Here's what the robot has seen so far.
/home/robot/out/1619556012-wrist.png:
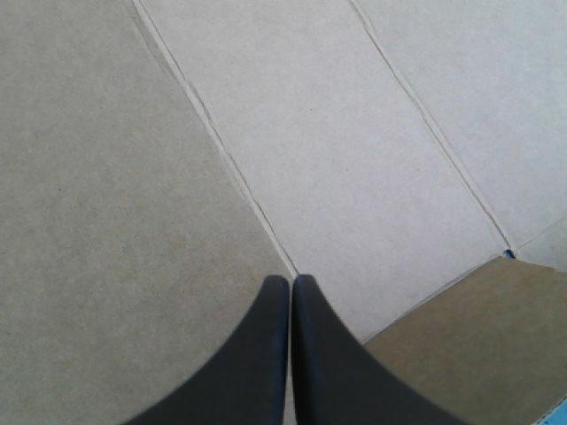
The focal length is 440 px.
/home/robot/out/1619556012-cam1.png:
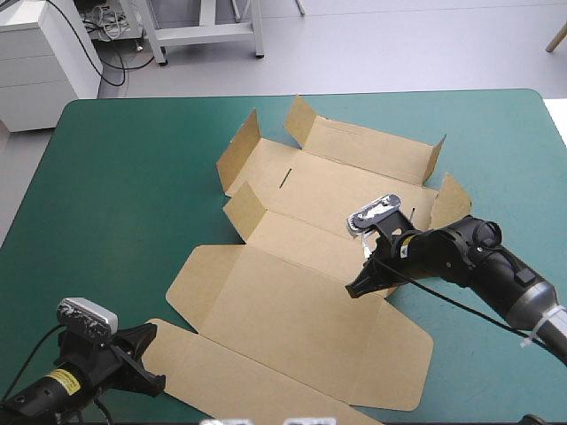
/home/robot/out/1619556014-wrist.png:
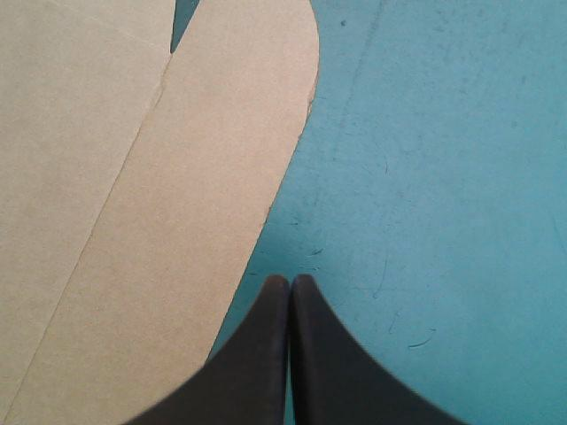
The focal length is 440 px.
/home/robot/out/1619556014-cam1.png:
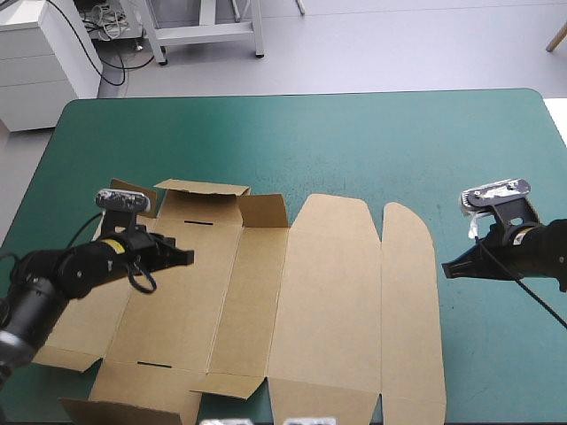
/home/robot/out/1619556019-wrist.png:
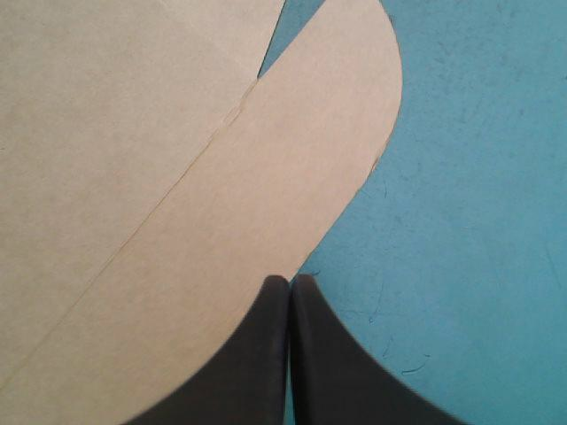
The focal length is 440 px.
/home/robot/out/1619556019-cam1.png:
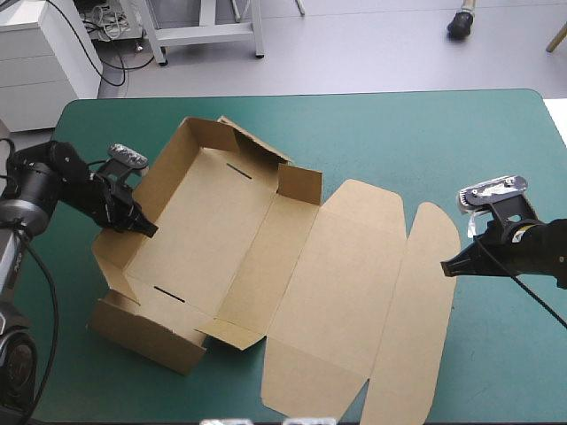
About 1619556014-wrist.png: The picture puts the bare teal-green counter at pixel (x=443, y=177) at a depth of 11.5 in.
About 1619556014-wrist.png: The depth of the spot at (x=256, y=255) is 11.1 in.
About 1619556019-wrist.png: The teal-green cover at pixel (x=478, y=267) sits 11.5 in from the camera.
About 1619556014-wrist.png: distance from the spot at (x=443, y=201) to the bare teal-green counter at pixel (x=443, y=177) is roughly 0.6 in
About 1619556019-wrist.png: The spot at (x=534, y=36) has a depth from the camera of 12.4 in.
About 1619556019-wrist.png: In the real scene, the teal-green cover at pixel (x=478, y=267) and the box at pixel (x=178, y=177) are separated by 8.2 in, point to point.
